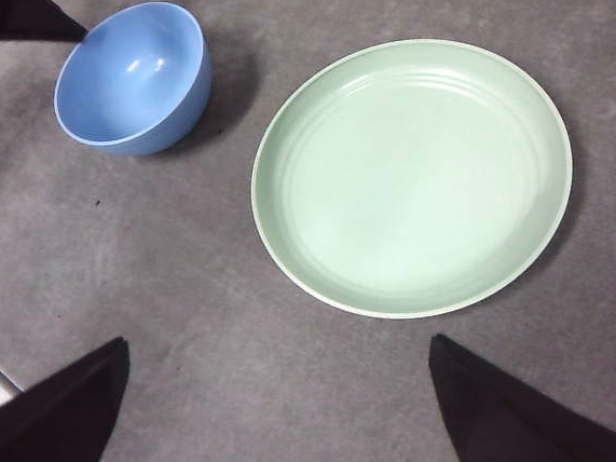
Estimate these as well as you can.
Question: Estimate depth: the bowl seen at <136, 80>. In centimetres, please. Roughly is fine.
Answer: 43 cm, roughly.

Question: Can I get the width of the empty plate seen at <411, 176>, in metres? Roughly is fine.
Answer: The empty plate seen at <411, 176>: about 0.20 m.

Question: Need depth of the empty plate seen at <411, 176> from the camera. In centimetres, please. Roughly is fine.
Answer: Somewhere near 33 cm.

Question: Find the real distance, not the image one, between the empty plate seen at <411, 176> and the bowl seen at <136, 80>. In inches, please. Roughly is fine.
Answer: 10 in

